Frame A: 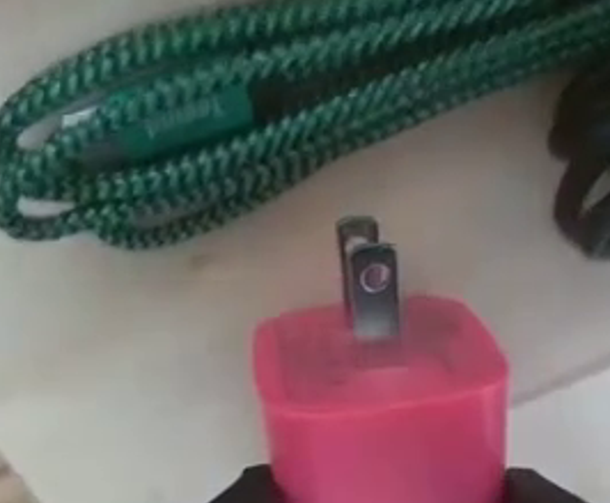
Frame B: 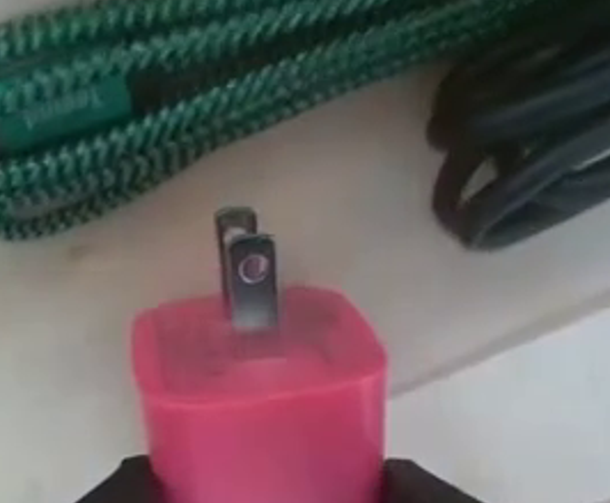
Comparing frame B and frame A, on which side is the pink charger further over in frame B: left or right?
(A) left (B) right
(A)
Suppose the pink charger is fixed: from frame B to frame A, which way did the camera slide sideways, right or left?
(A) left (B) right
(A)
